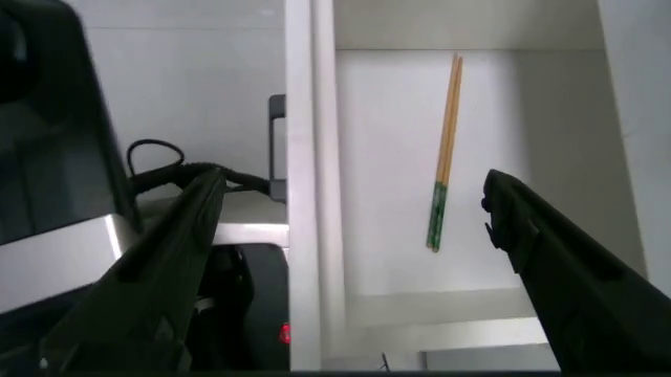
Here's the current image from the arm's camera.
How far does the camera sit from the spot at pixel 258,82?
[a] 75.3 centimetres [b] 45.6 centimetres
a

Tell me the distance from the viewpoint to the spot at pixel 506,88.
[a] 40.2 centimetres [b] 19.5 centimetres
a

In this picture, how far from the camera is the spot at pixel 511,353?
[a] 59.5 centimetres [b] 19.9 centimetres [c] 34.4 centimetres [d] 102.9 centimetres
c

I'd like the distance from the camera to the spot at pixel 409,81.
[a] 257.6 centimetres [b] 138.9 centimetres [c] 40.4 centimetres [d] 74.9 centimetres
c

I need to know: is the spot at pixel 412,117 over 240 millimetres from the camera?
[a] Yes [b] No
a

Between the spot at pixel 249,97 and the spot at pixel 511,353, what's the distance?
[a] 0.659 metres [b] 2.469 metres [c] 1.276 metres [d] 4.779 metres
a

